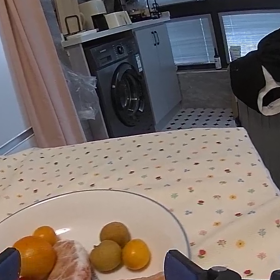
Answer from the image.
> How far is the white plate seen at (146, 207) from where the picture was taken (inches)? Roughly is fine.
10
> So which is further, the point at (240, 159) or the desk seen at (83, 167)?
desk seen at (83, 167)
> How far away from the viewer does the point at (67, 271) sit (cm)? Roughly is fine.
21
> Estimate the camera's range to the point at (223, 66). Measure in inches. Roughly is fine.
102
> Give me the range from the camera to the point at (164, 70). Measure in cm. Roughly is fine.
251
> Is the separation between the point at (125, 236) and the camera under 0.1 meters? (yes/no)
no
